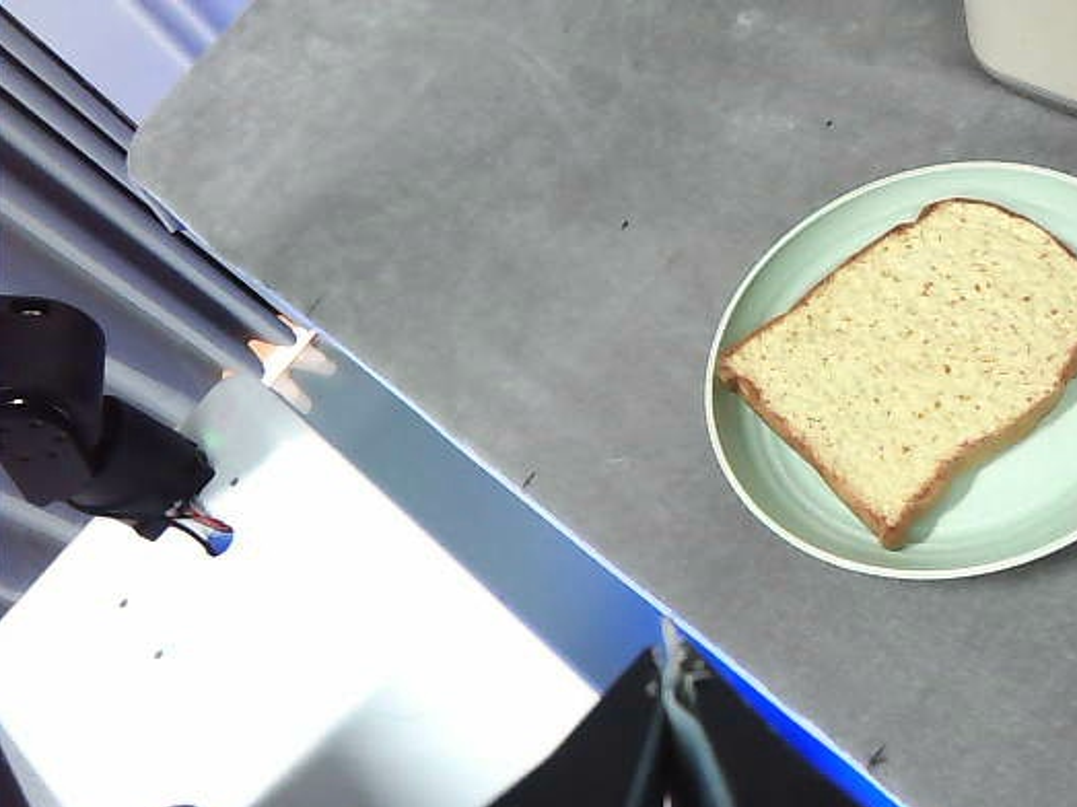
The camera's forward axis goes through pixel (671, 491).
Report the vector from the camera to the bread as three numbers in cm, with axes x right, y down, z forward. (10.7, -5.7, 39.0)
